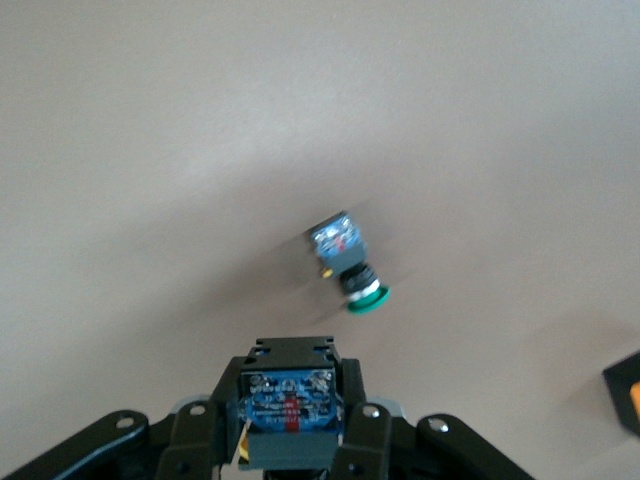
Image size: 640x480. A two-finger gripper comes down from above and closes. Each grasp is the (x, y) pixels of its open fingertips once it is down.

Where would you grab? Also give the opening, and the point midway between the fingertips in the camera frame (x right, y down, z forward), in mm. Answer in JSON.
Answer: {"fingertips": [[304, 257], [366, 226]], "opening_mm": 57, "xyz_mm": [11, 0, 318]}

